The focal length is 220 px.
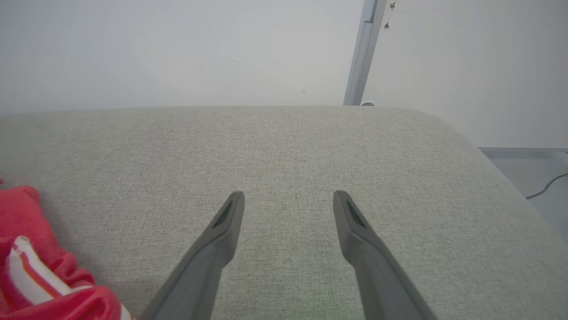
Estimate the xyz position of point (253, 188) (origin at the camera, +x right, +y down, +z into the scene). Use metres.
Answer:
(-0.029, 0.030, 0.218)

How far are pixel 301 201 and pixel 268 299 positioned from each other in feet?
0.29

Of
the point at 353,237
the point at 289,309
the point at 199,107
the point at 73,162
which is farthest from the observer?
the point at 199,107

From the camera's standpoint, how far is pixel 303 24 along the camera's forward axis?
0.44 m

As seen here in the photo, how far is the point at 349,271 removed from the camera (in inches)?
6.54

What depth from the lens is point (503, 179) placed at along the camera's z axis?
0.850 ft

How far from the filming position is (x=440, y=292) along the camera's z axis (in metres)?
0.16

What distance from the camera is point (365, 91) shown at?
0.56 m

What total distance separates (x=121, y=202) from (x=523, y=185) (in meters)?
1.14

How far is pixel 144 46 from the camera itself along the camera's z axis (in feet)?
1.42

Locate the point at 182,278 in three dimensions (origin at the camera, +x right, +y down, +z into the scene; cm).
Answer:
(-2.9, 3.5, 6.3)

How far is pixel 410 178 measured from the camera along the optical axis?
0.25 m

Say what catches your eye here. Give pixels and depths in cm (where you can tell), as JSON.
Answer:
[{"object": "metal post", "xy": [361, 54], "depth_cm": 49.1}, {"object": "garment", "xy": [27, 267]}]

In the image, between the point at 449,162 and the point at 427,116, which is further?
the point at 427,116

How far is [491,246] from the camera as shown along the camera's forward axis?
0.19 meters

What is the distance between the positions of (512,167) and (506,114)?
282 mm

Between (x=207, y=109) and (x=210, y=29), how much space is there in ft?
0.63

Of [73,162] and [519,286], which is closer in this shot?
[519,286]
